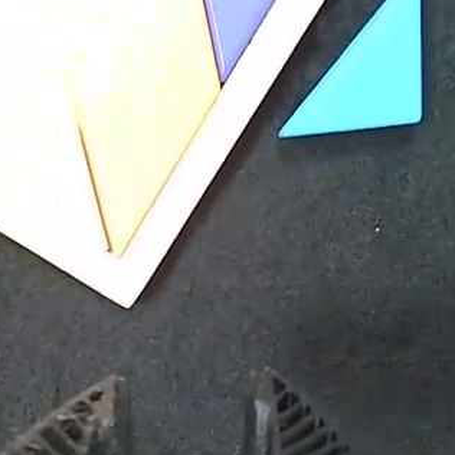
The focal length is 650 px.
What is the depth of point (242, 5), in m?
0.16
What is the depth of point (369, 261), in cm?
17.8
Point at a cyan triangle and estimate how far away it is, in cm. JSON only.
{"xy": [369, 75], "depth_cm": 15.9}
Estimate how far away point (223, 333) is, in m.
0.18
